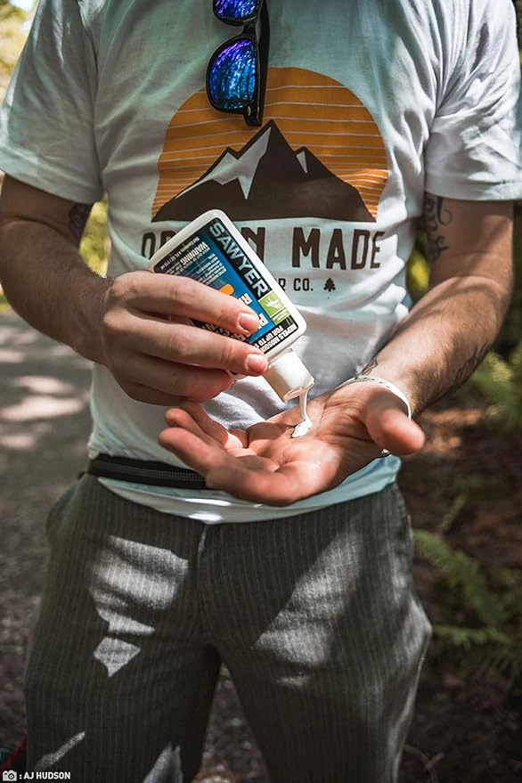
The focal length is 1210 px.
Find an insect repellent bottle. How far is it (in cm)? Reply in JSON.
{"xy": [243, 282], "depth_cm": 82.7}
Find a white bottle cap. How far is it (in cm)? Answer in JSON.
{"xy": [288, 376], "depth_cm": 84.9}
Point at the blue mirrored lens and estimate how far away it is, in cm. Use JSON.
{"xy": [233, 76], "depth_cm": 85.7}
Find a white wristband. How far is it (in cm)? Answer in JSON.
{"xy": [384, 386], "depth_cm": 82.3}
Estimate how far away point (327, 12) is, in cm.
87.7
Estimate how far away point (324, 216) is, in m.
0.888
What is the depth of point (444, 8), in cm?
87.5
